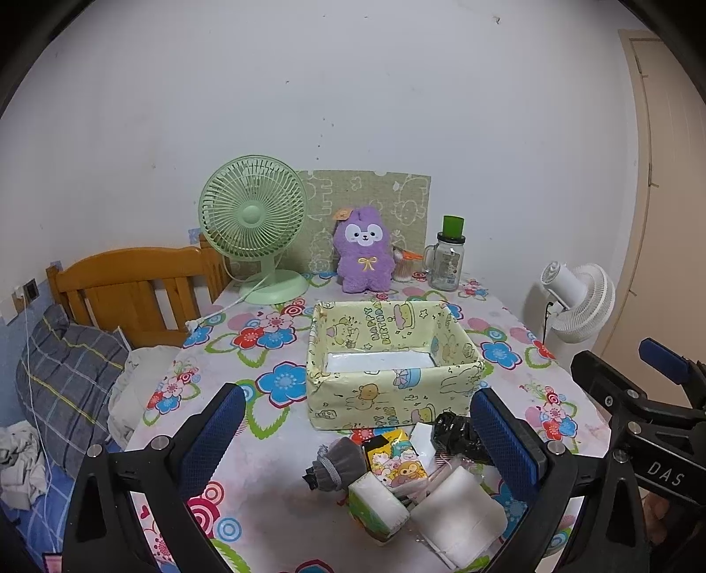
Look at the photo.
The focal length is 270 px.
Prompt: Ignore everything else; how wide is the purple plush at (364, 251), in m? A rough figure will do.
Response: 0.13 meters or so.

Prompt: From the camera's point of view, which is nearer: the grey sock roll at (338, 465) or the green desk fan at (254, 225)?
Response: The grey sock roll sits closer.

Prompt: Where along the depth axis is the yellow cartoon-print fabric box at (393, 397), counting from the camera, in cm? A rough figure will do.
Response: It's 27 centimeters away.

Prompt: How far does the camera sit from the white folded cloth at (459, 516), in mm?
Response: 168 millimeters.

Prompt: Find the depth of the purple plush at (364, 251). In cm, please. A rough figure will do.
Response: The depth is 62 centimeters.

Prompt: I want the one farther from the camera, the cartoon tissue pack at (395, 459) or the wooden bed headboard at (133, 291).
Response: The wooden bed headboard, I'd say.

